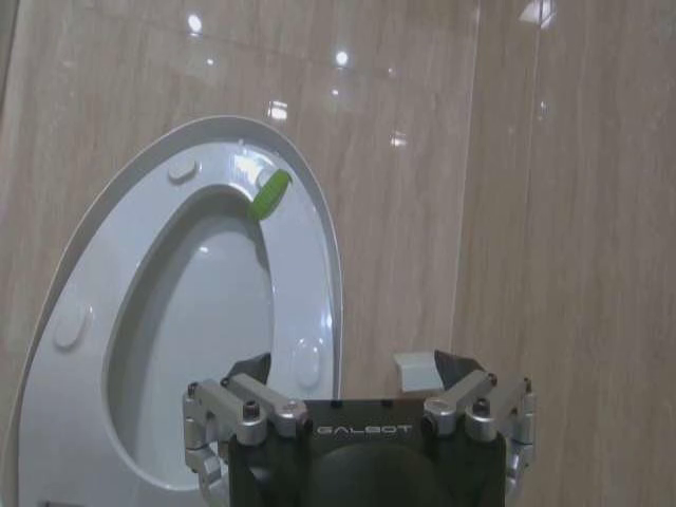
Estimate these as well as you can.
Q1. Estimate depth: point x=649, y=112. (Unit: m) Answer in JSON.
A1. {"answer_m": 0.411}

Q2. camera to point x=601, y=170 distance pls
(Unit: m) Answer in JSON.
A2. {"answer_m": 0.470}

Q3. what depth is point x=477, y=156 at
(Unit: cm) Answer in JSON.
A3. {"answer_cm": 83.1}

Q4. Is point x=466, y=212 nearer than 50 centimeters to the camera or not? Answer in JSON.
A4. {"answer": false}

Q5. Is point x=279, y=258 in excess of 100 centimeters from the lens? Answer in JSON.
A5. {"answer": false}

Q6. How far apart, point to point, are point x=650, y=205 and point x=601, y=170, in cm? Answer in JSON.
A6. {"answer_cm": 8.9}

